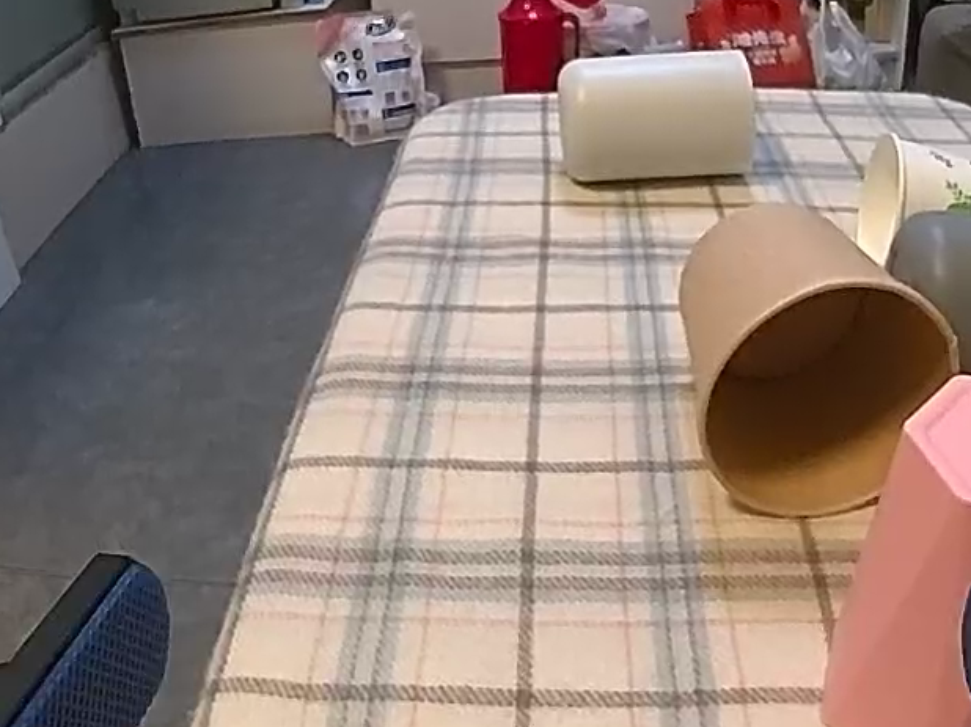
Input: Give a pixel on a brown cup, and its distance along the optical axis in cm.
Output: (813, 372), 37.4 centimeters
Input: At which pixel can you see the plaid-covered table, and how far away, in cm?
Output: (538, 632), 27.9 centimeters
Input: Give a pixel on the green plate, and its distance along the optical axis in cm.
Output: No green plate in this image
